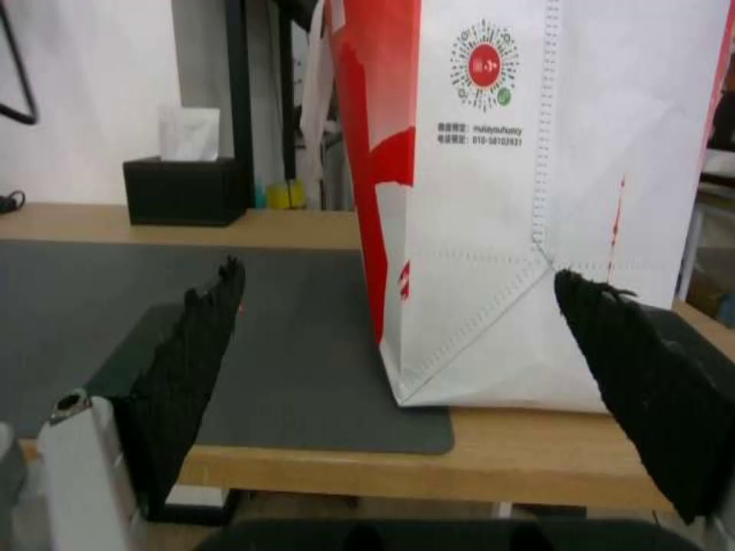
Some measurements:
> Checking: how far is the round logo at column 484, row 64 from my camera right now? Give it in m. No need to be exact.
0.25m
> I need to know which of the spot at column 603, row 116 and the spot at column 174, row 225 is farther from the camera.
the spot at column 174, row 225
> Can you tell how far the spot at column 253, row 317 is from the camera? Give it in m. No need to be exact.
0.44m
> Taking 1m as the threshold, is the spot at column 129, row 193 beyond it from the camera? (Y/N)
N
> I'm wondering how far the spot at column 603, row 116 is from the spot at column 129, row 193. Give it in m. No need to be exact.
0.79m
